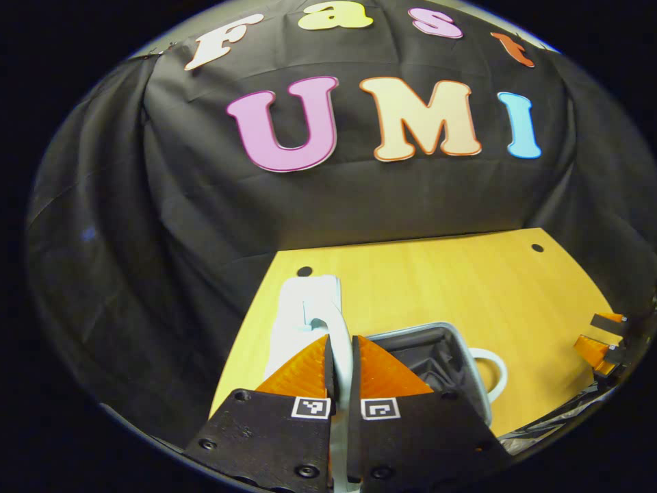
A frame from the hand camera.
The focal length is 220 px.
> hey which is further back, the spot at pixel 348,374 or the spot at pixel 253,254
The spot at pixel 253,254
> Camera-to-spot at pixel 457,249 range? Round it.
About 70cm
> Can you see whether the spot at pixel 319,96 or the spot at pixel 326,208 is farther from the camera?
The spot at pixel 326,208
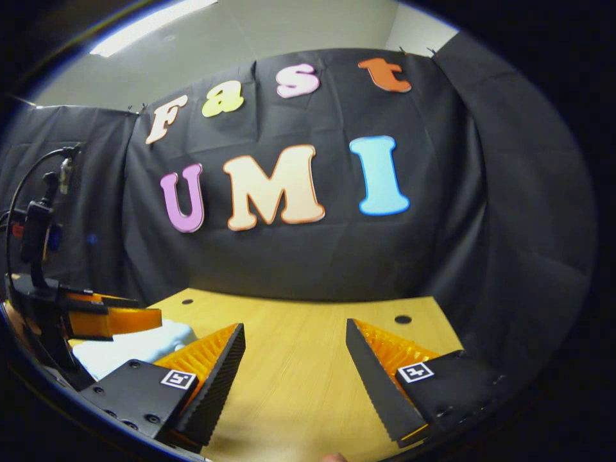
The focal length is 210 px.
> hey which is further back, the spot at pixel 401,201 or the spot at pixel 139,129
The spot at pixel 139,129
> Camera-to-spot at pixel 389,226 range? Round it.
About 65cm
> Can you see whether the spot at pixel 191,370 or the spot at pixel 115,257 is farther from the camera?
The spot at pixel 115,257
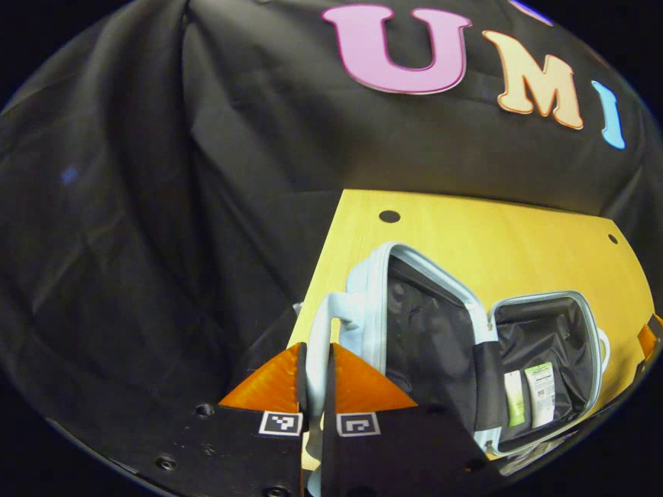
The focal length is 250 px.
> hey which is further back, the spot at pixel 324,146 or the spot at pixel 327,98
The spot at pixel 324,146
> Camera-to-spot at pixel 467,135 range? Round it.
About 48cm
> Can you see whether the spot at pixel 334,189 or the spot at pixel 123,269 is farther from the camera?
The spot at pixel 334,189
